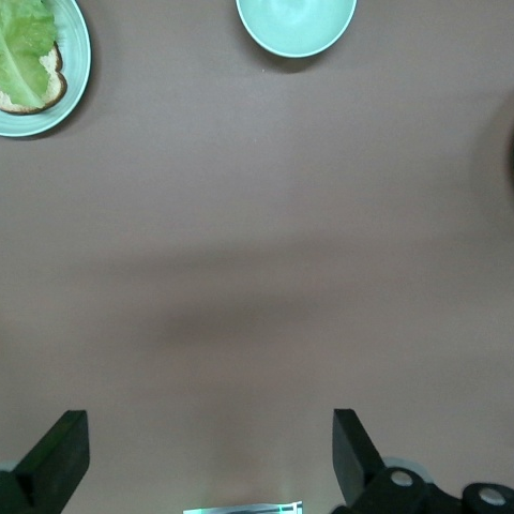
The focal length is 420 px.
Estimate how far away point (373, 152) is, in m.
0.545
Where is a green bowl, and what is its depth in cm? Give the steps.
Location: (290, 27)
Endpoints: (246, 28), (345, 28)
Size in pixels = 345 - 246 = 99 px
Physical size ~ 11.1 cm
Depth = focal length * physical size / size in pixels = 420 * 11.1 / 99 = 47.1 cm
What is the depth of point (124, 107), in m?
0.521
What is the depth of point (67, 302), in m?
0.578
